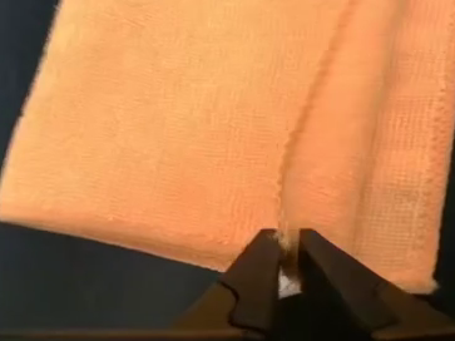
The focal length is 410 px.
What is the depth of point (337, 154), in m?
0.139
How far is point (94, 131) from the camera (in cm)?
15.7
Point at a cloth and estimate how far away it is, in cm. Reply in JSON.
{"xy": [241, 108], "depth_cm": 14.8}
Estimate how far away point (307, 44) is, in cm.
14.7
